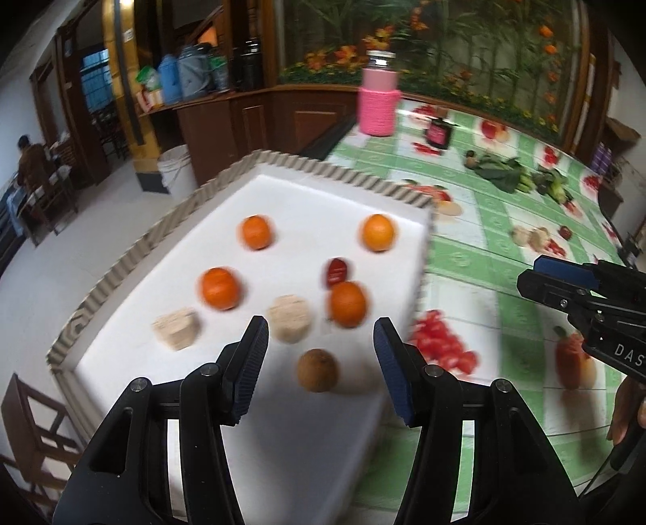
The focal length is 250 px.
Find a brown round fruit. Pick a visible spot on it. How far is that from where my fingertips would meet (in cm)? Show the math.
Where the fingertips would meet: at (319, 328), depth ~ 13.1 cm
Brown round fruit: at (317, 370), depth ~ 13.6 cm
Forward = object depth - fingertip depth = 13.6 - 13.1 = 0.5 cm
Right of the fingertips ~ -0.1 cm
Down from the fingertips ~ 2.7 cm
Distance = sqrt(forward**2 + right**2 + down**2) = sqrt(0.5**2 + (-0.1)**2 + 2.7**2) = 2.7 cm
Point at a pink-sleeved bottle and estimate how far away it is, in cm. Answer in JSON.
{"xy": [380, 105], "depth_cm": 40.7}
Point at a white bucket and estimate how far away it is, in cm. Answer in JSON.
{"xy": [173, 170], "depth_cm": 145.8}
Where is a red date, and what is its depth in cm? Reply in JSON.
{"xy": [335, 271], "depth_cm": 18.9}
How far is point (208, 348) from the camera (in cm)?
15.8
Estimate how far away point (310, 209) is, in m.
0.264
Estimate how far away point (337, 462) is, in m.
0.112
